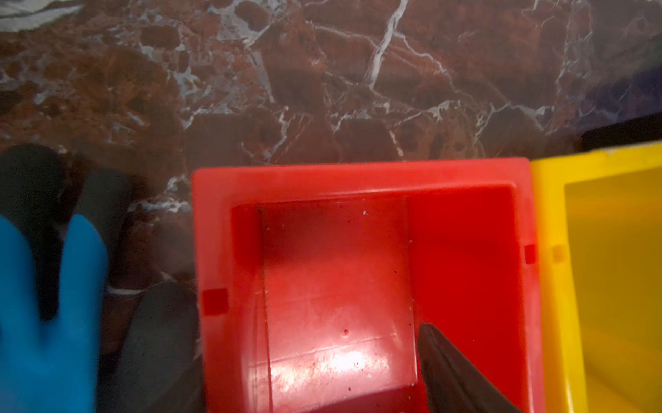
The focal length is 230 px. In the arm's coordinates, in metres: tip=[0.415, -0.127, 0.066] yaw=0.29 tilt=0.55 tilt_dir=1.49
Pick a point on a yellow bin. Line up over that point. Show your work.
Yellow bin: pixel (596, 191)
Spot straight below the gripper: (311, 292)
Offset right in the image ≈ 0.122 m
Offset up in the image ≈ 0.055 m
Image right, in the arm's axes = (cos(yaw), sin(yaw)) = (cos(0.29), sin(0.29)) = (0.958, 0.286)
Image up, in the arm's axes = (-sin(yaw), cos(yaw)) = (-0.286, 0.958)
Move = offset right * image right + offset up * image up = 0.122 * (0.958, 0.286) + 0.055 * (-0.286, 0.958) = (0.101, 0.088) m
Goal = tip + move = (0.415, -0.127) + (0.101, 0.088) = (0.516, -0.039) m
Distance to move = sqrt(0.101^2 + 0.088^2) = 0.134 m
Lined up before the move (within 0.02 m)? 0.134 >= 0.02, so no
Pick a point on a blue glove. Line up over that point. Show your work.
Blue glove: pixel (58, 341)
Spot straight below the gripper: (311, 292)
Offset right in the image ≈ -0.113 m
Offset up in the image ≈ -0.004 m
Image right, in the arm's axes = (cos(yaw), sin(yaw)) = (cos(0.29), sin(0.29)) = (0.958, 0.286)
Image up, in the arm's axes = (-sin(yaw), cos(yaw)) = (-0.286, 0.958)
Move = offset right * image right + offset up * image up = -0.113 * (0.958, 0.286) + (-0.004) * (-0.286, 0.958) = (-0.107, -0.036) m
Goal = tip + move = (0.415, -0.127) + (-0.107, -0.036) = (0.308, -0.163) m
Distance to move = sqrt((-0.107)^2 + (-0.036)^2) = 0.113 m
Lined up before the move (within 0.02 m)? 0.113 >= 0.02, so no
